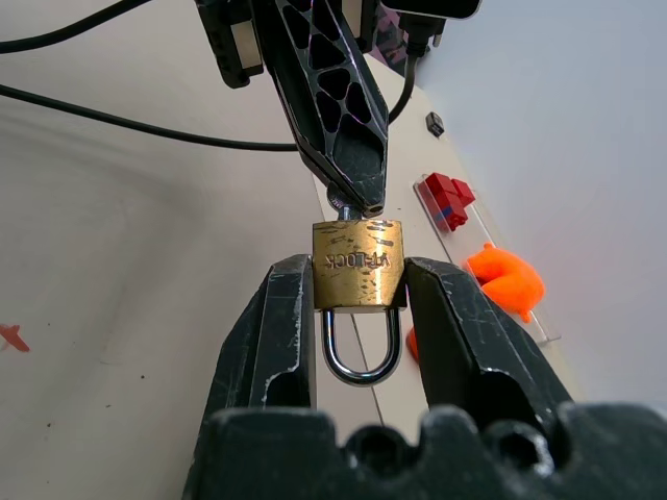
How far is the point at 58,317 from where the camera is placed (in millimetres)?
194

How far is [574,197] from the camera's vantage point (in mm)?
609

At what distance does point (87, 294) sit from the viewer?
0.682 feet

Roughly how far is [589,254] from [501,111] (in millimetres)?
292

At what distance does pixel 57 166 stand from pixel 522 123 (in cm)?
68.1

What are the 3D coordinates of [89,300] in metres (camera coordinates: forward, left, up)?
(0.207, 0.121, -0.026)

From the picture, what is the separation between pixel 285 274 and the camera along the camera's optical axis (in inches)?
3.66

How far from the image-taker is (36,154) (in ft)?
0.75

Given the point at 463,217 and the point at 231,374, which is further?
the point at 463,217

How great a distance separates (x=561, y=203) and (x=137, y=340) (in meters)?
0.61

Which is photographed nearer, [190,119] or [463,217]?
[190,119]

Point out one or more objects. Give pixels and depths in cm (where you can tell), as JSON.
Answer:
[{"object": "brass padlock", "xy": [360, 277], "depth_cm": 10.6}, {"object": "key", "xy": [341, 211]}]

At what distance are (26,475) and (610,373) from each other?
614 millimetres

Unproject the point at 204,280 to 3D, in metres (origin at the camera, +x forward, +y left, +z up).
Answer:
(0.258, 0.078, -0.020)

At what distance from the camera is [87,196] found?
0.24 meters

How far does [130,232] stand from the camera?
0.796 feet

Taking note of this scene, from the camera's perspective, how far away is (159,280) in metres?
0.24
